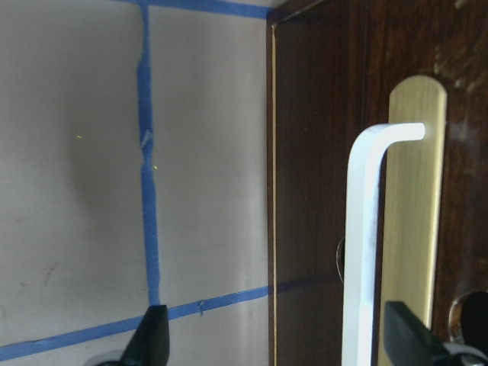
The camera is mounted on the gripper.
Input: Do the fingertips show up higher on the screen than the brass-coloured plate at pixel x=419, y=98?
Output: No.
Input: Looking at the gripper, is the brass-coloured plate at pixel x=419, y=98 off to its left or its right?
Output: Right.
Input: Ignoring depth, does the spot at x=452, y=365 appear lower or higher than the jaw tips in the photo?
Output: Lower.
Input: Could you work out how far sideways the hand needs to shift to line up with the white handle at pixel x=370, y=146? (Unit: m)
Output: 0.043 m to the right.
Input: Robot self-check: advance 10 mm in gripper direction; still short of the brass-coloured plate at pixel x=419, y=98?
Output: Yes.
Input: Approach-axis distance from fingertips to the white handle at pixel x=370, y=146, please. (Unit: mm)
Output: 7 mm.
